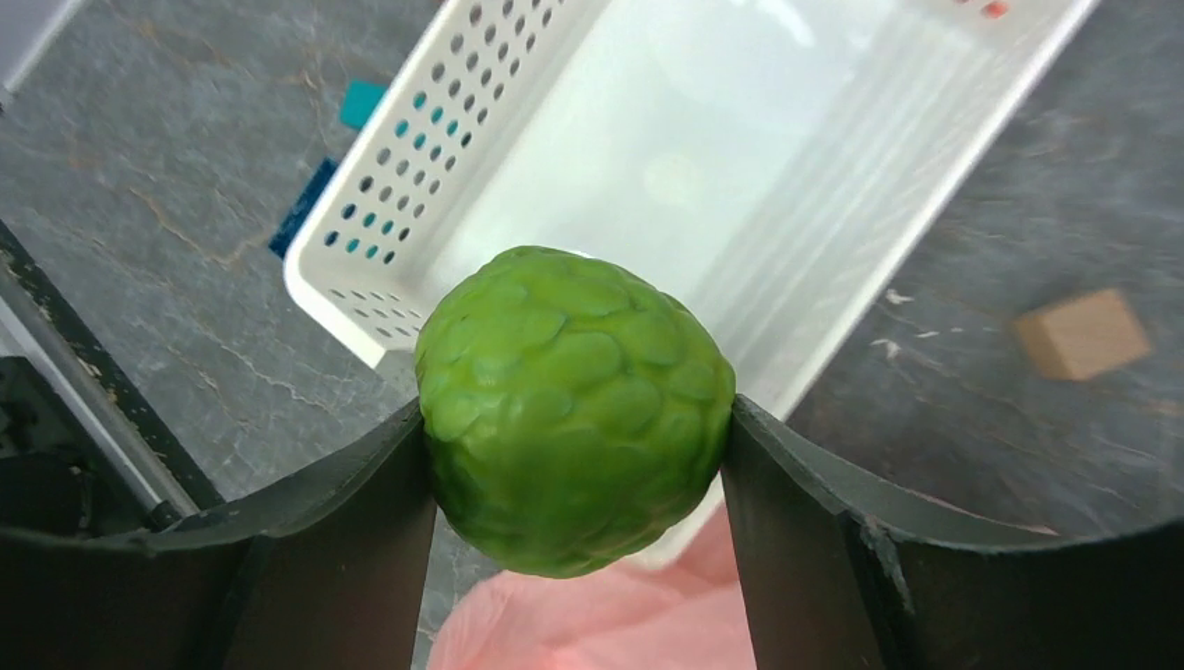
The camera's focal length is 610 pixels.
Question: To reach the bumpy round green toy fruit seen at column 577, row 377, which is stationary, would the wooden block seen at column 1082, row 335 move closer to the camera or farther from the camera?
Answer: closer

Question: The white basket seen at column 721, row 143 is staying where it is; to get the bumpy round green toy fruit seen at column 577, row 377 there, must it go farther from the camera or closer to it?
Answer: farther

Question: in this photo, which way does the wooden block seen at column 1082, row 335 have to slide to end up at the bumpy round green toy fruit seen at column 577, row 377: right or left?
Answer: left

